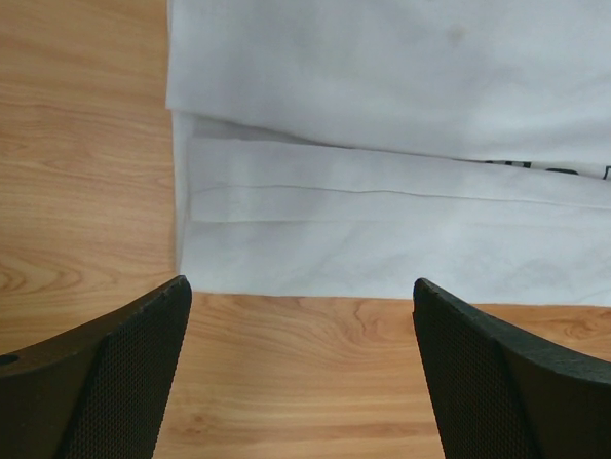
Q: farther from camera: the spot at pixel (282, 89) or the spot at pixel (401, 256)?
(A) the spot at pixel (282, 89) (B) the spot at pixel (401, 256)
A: B
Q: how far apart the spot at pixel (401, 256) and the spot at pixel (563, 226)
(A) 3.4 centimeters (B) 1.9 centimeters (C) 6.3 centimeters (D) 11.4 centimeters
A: D
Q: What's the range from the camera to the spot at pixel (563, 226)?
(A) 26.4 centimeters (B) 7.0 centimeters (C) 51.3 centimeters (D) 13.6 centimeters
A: A
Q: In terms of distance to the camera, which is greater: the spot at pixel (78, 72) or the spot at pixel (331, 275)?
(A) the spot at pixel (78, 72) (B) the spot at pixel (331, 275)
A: B
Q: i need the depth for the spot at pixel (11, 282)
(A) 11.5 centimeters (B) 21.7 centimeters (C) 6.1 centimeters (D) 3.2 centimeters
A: B
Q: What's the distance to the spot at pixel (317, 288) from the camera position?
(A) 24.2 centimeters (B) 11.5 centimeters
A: A
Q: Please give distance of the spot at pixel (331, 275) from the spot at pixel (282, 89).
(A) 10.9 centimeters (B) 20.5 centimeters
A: A
